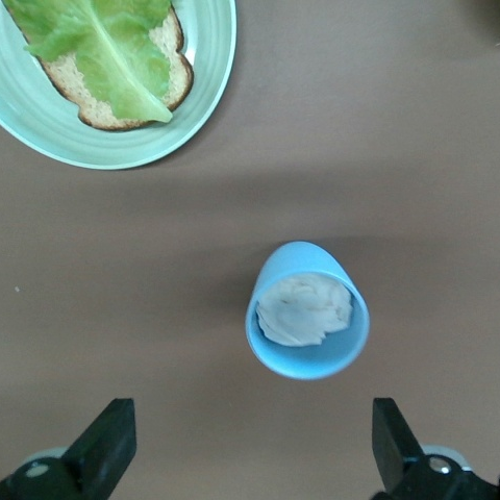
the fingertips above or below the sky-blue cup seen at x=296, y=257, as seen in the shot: below
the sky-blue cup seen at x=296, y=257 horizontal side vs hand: right
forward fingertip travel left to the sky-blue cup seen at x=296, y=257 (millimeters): 133
